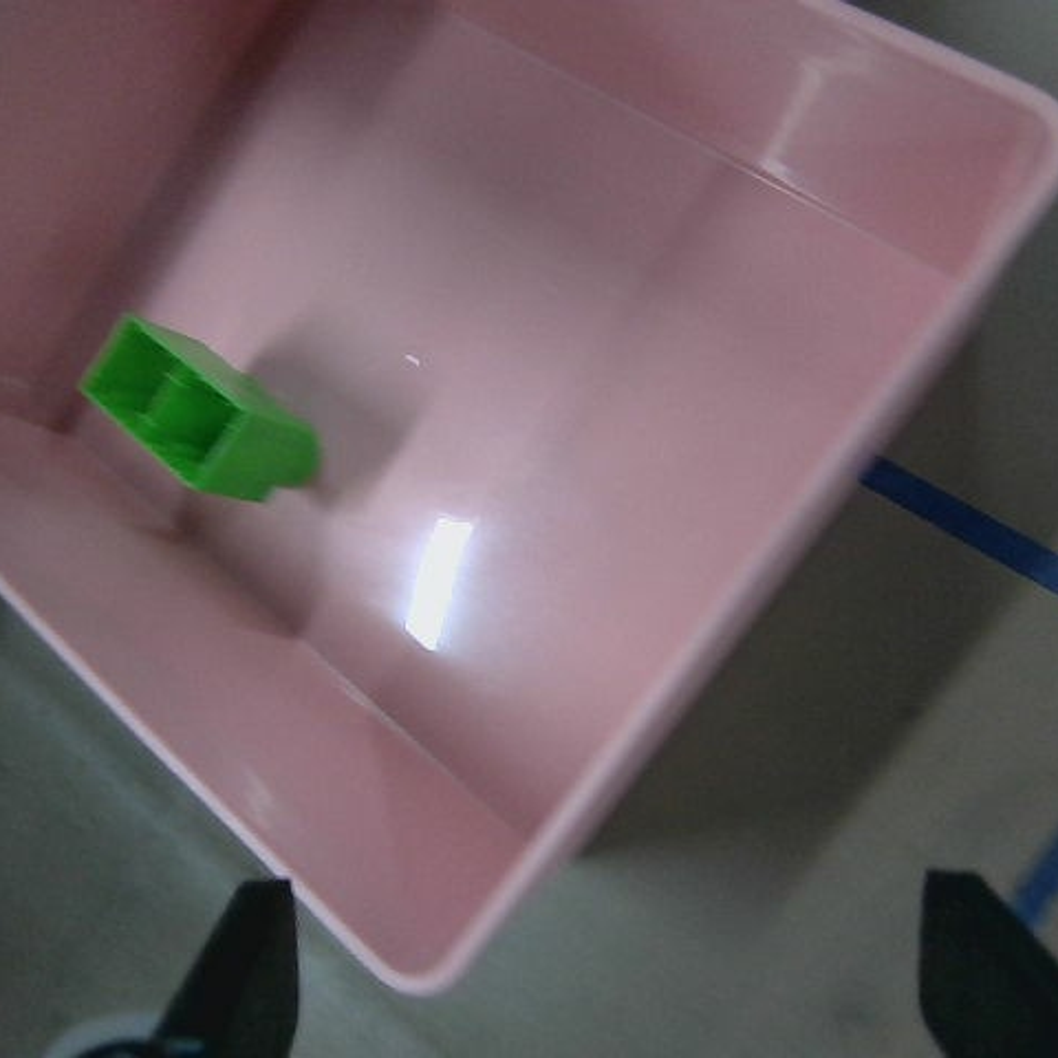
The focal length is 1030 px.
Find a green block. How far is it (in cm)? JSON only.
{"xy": [206, 419], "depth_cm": 35.0}
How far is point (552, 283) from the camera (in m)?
0.353
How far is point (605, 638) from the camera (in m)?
0.333
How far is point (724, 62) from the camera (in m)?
0.283
